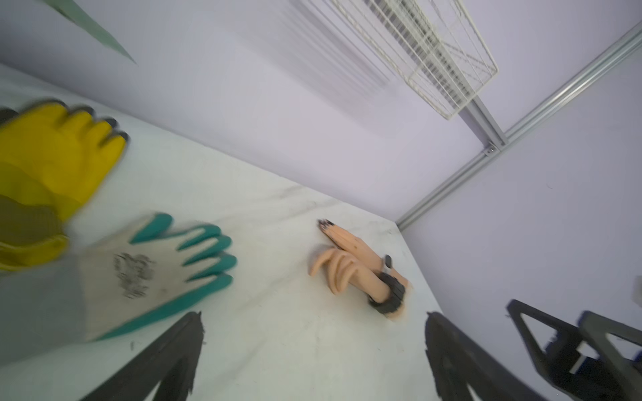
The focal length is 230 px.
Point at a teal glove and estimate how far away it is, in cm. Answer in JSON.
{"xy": [148, 273], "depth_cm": 24.6}
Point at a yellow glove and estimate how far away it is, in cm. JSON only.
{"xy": [61, 151], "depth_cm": 26.2}
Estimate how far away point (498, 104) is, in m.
0.584
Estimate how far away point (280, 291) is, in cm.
35.4
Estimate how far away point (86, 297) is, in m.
0.209
